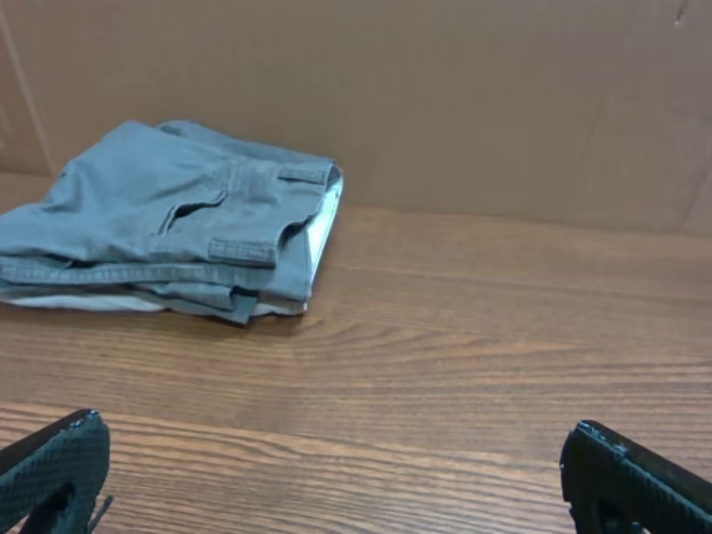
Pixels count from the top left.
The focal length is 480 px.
The cloth near (178, 223): how far in front of the fingers, along the direction the hand points?
[A] 194 mm
[B] 432 mm
[C] 130 mm
[D] 289 mm

[D] 289 mm

Would you say the cloth near (178, 223) is left or right of the gripper?
[A] left
[B] right

[A] left

